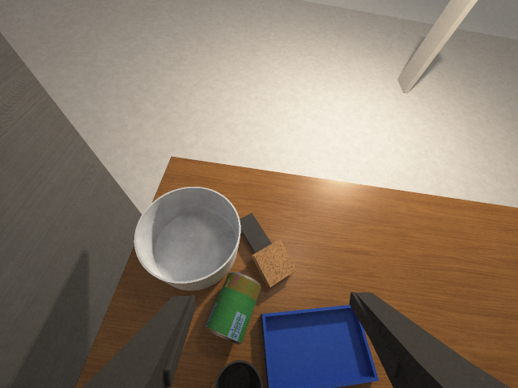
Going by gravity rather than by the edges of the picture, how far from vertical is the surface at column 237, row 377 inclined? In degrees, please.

90

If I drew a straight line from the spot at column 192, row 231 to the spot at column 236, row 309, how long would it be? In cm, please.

21.9

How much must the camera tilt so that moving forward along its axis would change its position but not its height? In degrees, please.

58

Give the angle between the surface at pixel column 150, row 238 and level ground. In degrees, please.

88

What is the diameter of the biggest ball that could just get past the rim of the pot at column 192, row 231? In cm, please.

19.4

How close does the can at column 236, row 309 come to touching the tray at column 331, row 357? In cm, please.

2.2

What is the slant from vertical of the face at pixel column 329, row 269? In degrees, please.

90

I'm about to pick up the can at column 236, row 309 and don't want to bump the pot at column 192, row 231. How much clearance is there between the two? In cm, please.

0.7

